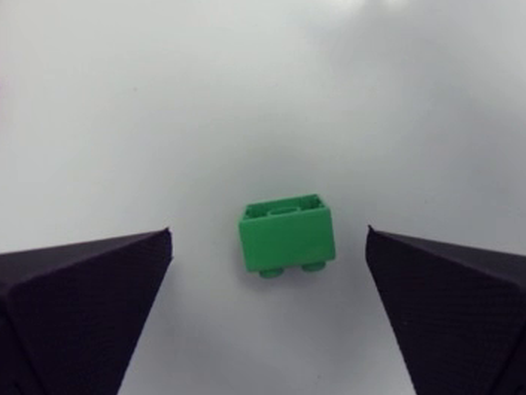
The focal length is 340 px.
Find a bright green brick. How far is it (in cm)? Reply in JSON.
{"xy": [286, 233], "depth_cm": 12.1}
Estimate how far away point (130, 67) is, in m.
0.14
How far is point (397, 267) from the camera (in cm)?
9.3
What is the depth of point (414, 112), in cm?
14.1
